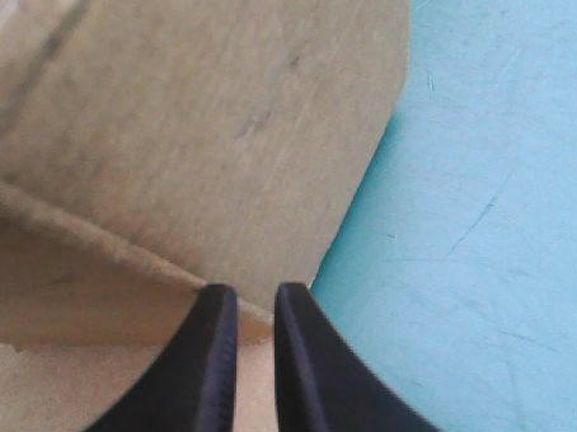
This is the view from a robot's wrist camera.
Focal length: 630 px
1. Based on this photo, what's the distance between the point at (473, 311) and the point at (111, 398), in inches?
5.1 inches
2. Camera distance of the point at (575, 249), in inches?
9.0 inches
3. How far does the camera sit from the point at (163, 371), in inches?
3.5 inches
